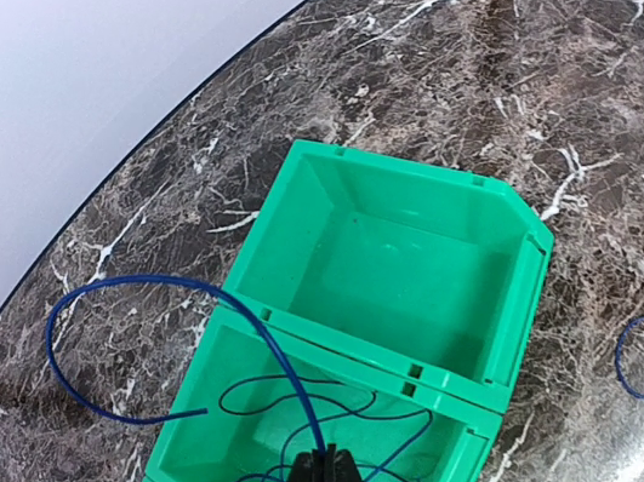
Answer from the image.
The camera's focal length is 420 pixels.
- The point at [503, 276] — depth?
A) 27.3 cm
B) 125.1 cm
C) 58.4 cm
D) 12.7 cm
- A
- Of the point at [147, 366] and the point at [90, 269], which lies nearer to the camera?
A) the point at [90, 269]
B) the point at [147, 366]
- B
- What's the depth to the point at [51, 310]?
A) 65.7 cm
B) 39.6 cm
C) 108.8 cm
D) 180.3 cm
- B
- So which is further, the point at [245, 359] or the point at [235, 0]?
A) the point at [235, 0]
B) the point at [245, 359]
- A
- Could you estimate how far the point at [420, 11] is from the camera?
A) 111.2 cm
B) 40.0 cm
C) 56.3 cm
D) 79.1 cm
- B
